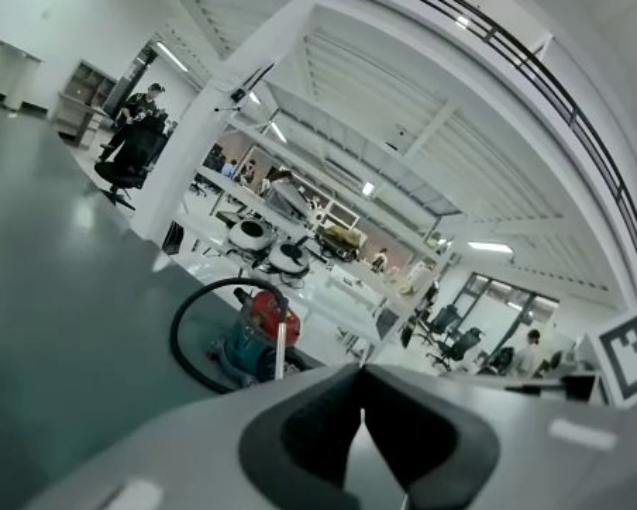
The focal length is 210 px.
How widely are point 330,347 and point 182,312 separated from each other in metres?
1.418

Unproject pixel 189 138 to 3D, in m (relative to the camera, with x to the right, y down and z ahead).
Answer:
(-0.969, -0.841, 1.372)

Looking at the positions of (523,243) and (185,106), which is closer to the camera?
(523,243)

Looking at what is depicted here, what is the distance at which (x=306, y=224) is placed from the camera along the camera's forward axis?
1.934 m

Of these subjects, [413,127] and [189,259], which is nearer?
[189,259]

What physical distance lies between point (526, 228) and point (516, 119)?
6.459ft

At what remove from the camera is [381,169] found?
72.88 inches

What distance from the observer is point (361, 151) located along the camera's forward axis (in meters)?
1.741

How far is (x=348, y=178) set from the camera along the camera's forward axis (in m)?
5.732

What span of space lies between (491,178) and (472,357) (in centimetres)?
363.6

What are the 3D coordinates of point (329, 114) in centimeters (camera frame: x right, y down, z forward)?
(4.7, -100.4, 136.4)

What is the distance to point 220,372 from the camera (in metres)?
0.969

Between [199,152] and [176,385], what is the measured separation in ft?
5.090

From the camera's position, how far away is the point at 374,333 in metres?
1.595

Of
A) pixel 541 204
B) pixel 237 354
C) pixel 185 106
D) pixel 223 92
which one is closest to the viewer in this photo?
pixel 237 354

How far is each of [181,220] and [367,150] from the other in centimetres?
161.0

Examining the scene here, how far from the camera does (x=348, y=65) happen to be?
206.0cm

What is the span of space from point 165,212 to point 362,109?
114.50 inches

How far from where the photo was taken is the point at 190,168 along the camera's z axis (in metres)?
1.529

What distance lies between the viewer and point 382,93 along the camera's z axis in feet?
7.193

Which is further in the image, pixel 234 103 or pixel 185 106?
pixel 185 106

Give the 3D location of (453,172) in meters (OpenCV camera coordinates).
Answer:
(1.986, -1.276, 2.673)

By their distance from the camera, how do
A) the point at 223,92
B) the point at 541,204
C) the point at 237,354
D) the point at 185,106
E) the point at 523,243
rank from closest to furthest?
the point at 237,354, the point at 223,92, the point at 541,204, the point at 523,243, the point at 185,106
